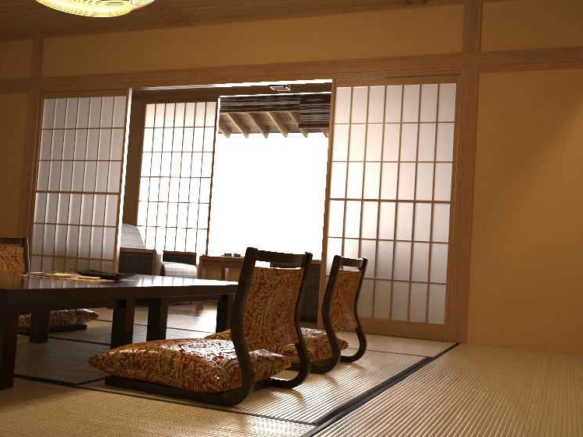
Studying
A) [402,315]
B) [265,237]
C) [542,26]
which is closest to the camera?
[542,26]

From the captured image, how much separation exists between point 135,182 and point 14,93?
1826 millimetres

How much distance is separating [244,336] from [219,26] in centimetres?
402

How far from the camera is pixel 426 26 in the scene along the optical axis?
516 cm

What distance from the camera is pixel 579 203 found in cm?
468

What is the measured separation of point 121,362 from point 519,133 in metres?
3.41

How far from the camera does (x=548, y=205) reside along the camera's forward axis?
4.74m

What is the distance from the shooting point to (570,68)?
15.6 ft

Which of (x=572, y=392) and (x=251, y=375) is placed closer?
(x=251, y=375)

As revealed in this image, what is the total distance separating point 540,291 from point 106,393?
3.29 m

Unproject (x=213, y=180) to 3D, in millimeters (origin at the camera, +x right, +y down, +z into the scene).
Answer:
(-864, -427, 7643)

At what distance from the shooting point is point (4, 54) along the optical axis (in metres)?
6.67

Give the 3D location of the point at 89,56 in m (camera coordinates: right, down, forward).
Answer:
(-1.85, -1.48, 6.29)

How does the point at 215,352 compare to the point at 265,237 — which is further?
the point at 265,237

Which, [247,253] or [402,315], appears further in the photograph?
[402,315]

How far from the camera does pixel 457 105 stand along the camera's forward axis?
199 inches

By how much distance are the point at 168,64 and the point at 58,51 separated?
4.01 feet

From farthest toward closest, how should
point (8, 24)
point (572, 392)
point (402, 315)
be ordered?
point (402, 315) > point (8, 24) > point (572, 392)

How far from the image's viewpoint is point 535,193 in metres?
4.78

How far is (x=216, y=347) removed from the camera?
2.61 meters

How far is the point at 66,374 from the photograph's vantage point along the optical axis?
107 inches

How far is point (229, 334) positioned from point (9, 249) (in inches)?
75.2

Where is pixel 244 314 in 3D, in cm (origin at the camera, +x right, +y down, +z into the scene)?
(-16, 33, 238)
